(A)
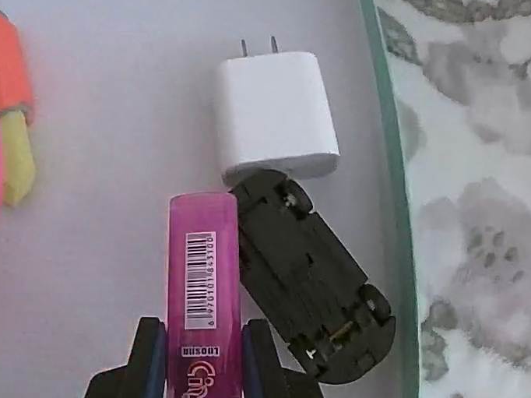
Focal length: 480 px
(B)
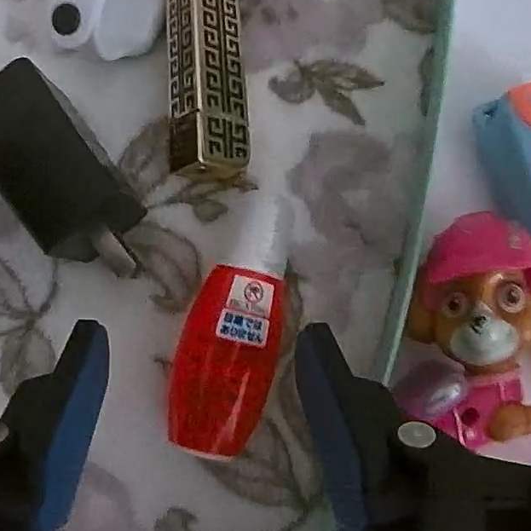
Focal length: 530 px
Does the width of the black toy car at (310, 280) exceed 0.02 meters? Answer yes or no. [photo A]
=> yes
